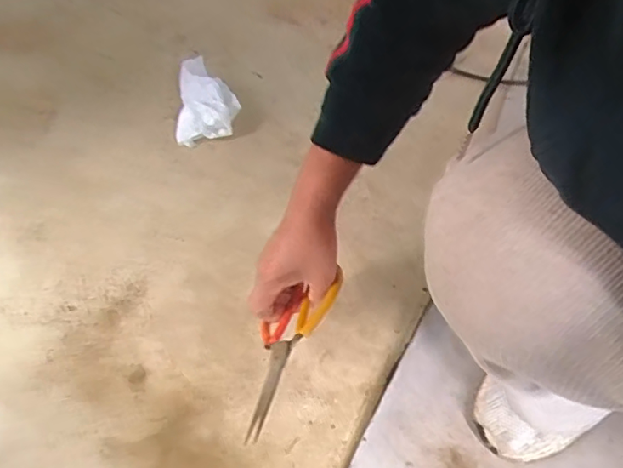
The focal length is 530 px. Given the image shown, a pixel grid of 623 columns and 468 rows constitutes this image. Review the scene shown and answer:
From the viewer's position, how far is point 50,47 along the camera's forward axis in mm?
849

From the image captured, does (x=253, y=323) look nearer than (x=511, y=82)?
Yes

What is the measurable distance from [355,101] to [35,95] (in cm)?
58.9

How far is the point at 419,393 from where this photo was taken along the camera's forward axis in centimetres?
60.1

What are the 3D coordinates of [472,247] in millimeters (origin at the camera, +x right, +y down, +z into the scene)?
(80, 7, 270)

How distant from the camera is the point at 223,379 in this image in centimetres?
60.3

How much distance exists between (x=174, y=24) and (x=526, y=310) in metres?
0.908

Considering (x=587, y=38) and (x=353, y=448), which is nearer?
(x=587, y=38)

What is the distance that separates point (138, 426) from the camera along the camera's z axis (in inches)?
22.30

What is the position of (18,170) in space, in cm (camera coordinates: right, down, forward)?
(-42.1, -9.1, 75.2)

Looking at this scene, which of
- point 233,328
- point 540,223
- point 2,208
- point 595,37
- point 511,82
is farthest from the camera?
point 511,82

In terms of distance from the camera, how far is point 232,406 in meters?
0.586

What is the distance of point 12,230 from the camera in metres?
0.699

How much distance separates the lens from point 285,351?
51.8cm

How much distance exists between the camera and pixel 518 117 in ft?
2.761

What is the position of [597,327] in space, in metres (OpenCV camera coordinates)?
(0.127, 0.041, 0.242)

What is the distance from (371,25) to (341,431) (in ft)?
1.334

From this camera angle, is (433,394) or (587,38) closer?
(587,38)

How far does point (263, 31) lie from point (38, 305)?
23.50 inches

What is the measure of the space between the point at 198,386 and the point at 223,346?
0.054 metres

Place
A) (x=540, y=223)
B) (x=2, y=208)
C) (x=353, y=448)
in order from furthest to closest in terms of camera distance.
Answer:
(x=2, y=208) → (x=353, y=448) → (x=540, y=223)

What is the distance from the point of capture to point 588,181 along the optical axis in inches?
8.22
